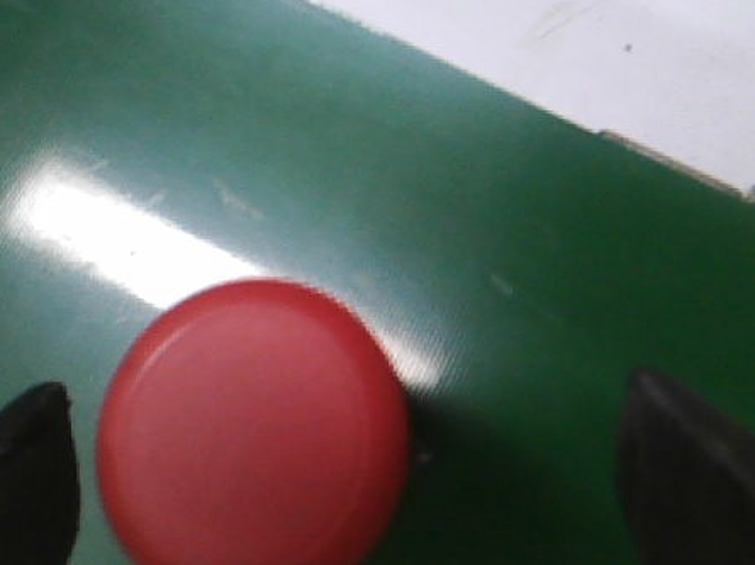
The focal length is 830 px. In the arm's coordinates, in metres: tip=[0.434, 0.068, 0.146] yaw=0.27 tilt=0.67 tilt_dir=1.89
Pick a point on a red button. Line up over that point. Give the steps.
Red button: pixel (255, 445)
Where the gripper would land: (364, 442)
Offset right in the picture ≈ -0.013 m
Offset up in the picture ≈ -0.002 m
Picture right, in the arm's axes = (cos(yaw), sin(yaw)) = (cos(0.27), sin(0.27)) = (0.964, 0.267)
Picture up, in the arm's axes = (-sin(yaw), cos(yaw)) = (-0.267, 0.964)
Move = offset right × picture right + offset up × picture up = -0.013 × (0.964, 0.267) + (-0.002) × (-0.267, 0.964) = (-0.012, -0.005) m
Target = tip + move = (0.434, 0.068) + (-0.012, -0.005) = (0.422, 0.063) m
Length of the move = √((-0.012)² + (-0.005)²) = 0.013 m
Lined up before the move (within 0.02 m)? 0.013 < 0.02, so yes
